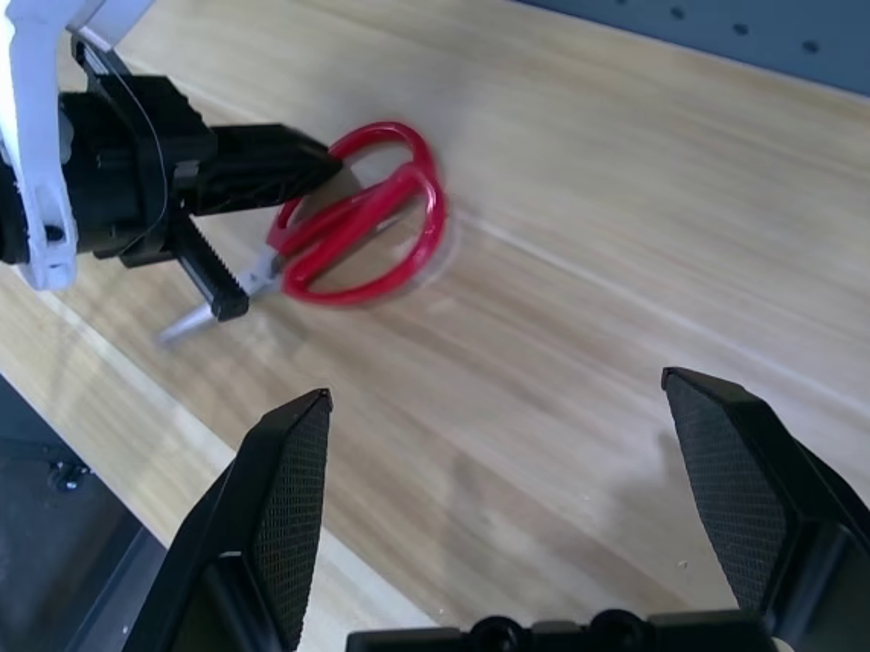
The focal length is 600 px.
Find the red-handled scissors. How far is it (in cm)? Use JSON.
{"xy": [310, 247], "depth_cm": 29.6}
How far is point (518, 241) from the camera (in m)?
0.253
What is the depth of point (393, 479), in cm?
24.7
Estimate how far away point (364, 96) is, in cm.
30.7
